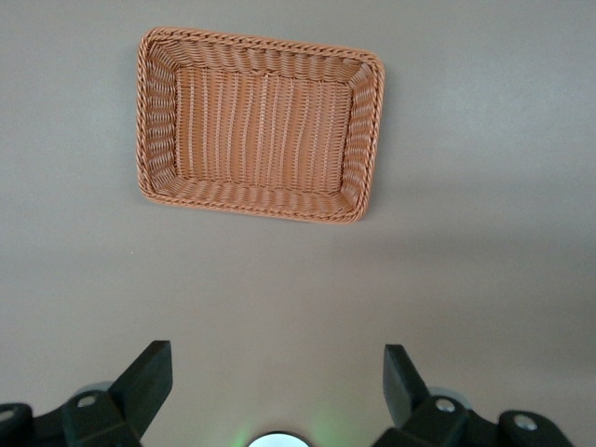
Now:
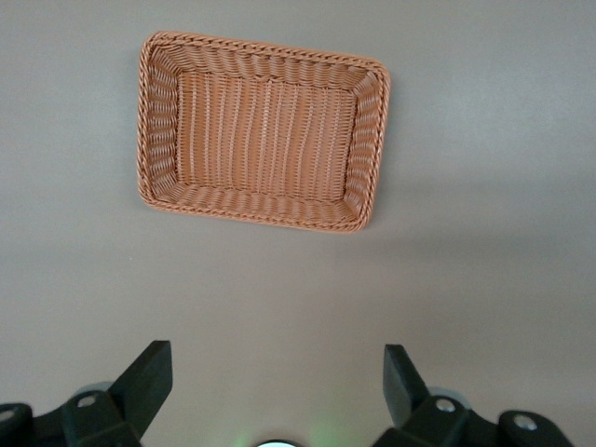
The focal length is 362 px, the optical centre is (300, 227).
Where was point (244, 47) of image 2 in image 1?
[240, 41]
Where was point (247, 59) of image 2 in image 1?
[243, 53]
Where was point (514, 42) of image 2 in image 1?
[507, 33]
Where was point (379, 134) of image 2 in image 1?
[374, 125]
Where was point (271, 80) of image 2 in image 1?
[267, 74]
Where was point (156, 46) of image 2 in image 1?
[154, 41]
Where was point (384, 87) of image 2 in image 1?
[378, 78]
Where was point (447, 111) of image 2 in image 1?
[442, 102]
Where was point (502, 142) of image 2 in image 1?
[497, 133]
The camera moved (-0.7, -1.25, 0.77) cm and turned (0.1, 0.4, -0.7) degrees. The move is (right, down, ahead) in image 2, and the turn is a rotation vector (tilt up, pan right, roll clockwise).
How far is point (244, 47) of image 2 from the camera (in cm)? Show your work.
Same point in image 1: (240, 41)
Lens distortion: small
Corrected for the turn = (240, 41) rotated by (-0.1, -0.4, 0.7) degrees = (240, 41)
Disparity in y = 41 - 47 = -6 px, too small to triangulate
Depth by eye ≈ 48.8 cm
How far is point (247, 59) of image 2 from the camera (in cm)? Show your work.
Same point in image 1: (243, 53)
Lens distortion: small
Corrected for the turn = (243, 53) rotated by (-0.1, -0.4, 0.7) degrees = (243, 53)
Disparity in y = 53 - 59 = -6 px, too small to triangulate
Depth by eye ≈ 50.5 cm
